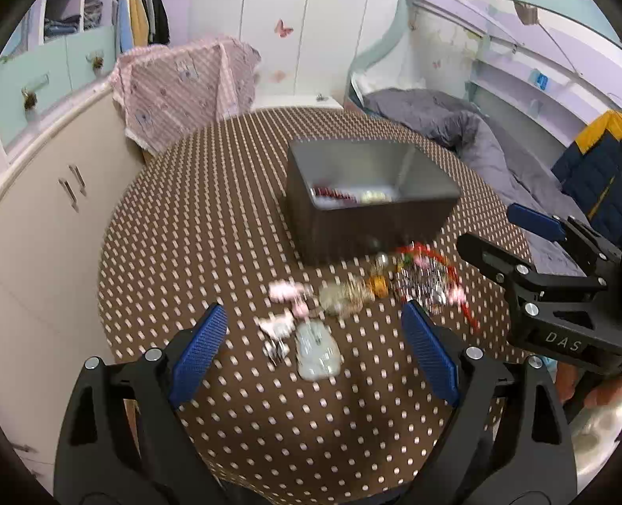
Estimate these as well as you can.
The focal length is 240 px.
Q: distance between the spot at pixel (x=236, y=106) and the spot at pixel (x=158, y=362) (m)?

0.948 m or so.

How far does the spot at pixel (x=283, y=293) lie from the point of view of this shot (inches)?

The spot at pixel (x=283, y=293) sits about 7.0 in away.

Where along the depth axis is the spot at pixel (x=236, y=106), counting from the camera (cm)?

The depth is 77.3 cm.

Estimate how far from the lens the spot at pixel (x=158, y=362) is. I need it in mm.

It's 66 mm away.

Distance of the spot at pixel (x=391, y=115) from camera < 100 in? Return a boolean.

True

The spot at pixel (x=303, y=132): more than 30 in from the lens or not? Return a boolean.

False

